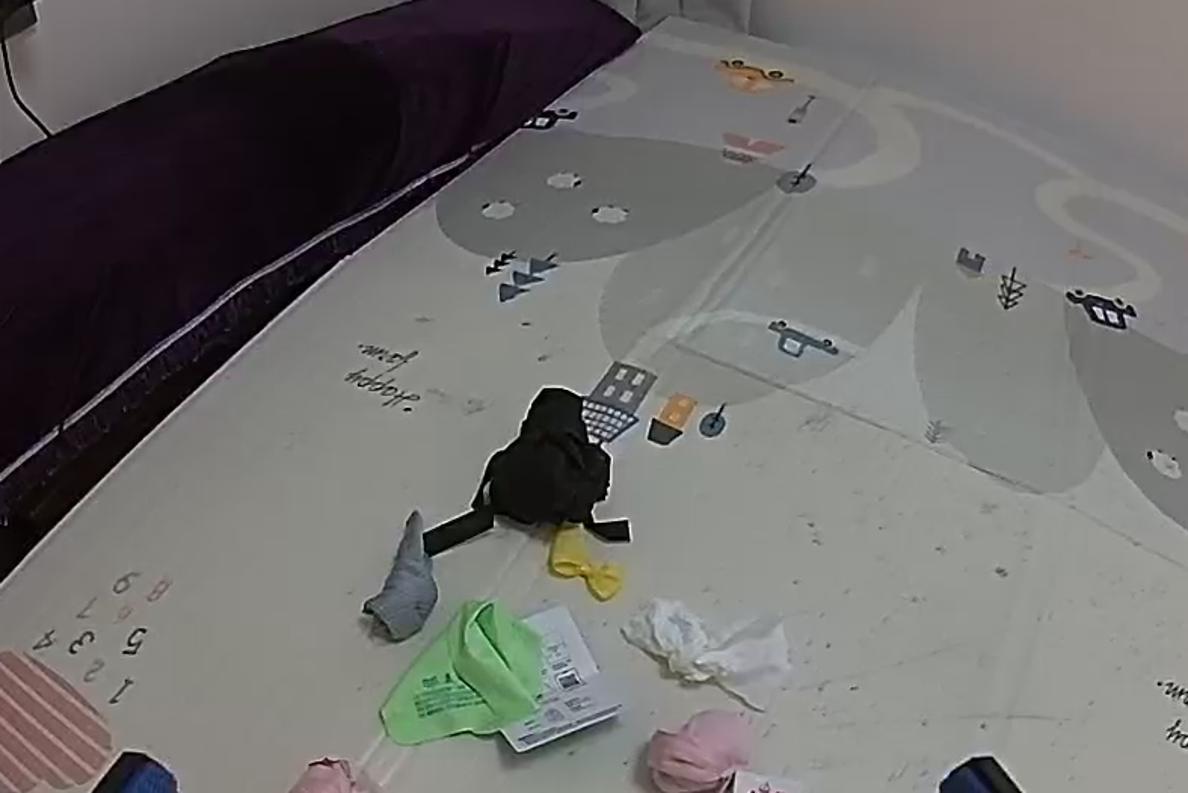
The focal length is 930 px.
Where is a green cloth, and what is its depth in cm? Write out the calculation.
Position in the image: (477, 678)
Opposite edges: (422, 742), (527, 626)
Size in the image = √((527 - 422)² + (742 - 626)²) = 156 px
True size ≈ 11.5 cm
Depth = focal length × true size / size in the image = 930 × 11.5 / 156 = 68.6 cm
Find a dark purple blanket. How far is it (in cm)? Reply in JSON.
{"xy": [107, 234], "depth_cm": 79.4}
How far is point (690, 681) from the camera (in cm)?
67.8
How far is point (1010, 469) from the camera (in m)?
0.80
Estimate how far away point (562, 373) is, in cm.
86.8
